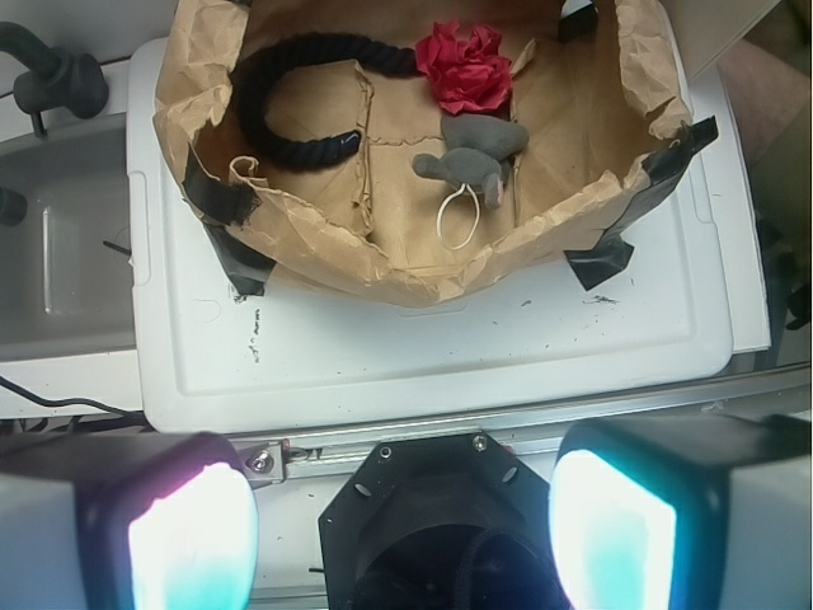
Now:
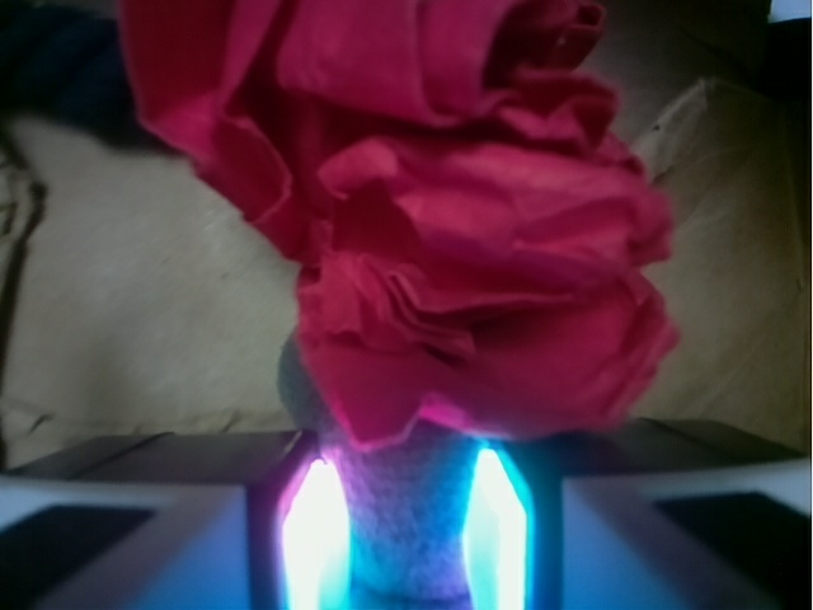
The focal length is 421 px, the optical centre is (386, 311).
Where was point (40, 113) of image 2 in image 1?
[369, 69]
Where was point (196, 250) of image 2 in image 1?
[412, 99]
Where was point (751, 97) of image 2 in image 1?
[556, 43]
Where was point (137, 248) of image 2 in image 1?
[398, 100]
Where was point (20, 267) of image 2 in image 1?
[369, 106]
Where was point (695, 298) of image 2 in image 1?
[539, 98]
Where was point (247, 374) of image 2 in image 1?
[427, 126]
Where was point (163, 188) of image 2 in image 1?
[402, 86]
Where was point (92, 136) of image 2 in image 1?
[383, 75]
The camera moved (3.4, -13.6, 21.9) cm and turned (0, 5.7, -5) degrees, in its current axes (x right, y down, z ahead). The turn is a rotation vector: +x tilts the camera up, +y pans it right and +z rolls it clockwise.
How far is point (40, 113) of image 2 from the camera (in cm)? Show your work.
Same point in image 1: (369, 69)
Lens distortion: too large to triangulate
Depth ~ 6.5 cm
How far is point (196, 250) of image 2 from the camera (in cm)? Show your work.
Same point in image 1: (412, 99)
Lens distortion: small
Corrected for the turn = (412, 99) rotated by (0, -5.7, 5) degrees = (388, 101)
Disparity in x = 388 - 196 = 192 px
Pixels from centre = 388 - 386 = 2 px
Depth = (focal length * move right - pixels from centre * move ahead) / disparity = (421 * 3.4 - 2 * 21.9) / 192 = (1431.4 - 43.8) / 192 = 1387.6 / 192 = 7.2 cm
